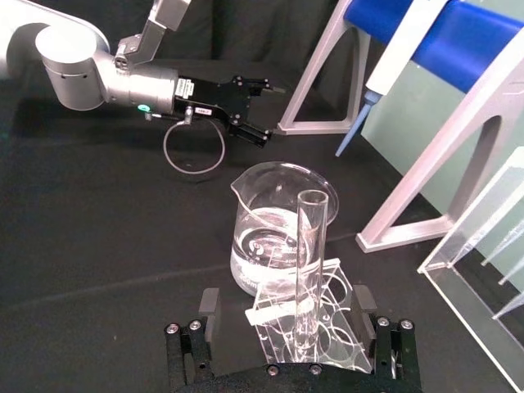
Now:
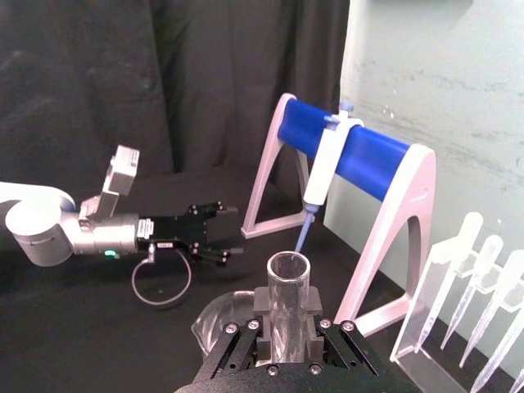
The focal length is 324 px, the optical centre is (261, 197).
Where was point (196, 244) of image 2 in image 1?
[238, 116]
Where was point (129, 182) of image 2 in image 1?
[181, 13]
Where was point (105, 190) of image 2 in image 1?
[151, 19]
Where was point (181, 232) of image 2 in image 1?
[222, 100]
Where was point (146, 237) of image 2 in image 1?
[185, 97]
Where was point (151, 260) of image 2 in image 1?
[188, 123]
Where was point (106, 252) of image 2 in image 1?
[139, 106]
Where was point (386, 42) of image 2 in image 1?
out of view
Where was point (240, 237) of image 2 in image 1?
[277, 131]
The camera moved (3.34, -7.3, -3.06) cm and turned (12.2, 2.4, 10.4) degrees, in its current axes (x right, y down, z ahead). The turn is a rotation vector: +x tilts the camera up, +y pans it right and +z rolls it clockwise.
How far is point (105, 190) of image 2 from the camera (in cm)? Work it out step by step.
In image 1: (151, 19)
Lens distortion: small
Corrected for the turn = (151, 19) rotated by (-12.2, -2.4, -10.4) degrees = (123, 120)
Parallax in y = 120 - 190 = -70 px
Pixels from centre = 120 - 197 = -77 px
Depth = (focal length * move down - pixels from centre * move ahead) / parallax = (324 * (-7.3) - (-77) * (-3.06)) / (-70) = (-2365.2 - 235.62) / (-70) = -2600.82 / (-70) = 37.2 cm
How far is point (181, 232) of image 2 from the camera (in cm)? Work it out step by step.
In image 1: (222, 100)
Lens distortion: small
Corrected for the turn = (222, 100) rotated by (-12.2, -2.4, -10.4) degrees = (200, 180)
Parallax in y = 180 - 232 = -52 px
Pixels from centre = 180 - 197 = -17 px
Depth = (focal length * move down - pixels from centre * move ahead) / parallax = (324 * (-7.3) - (-17) * (-3.06)) / (-52) = (-2365.2 - 52.02) / (-52) = -2417.22 / (-52) = 46.5 cm
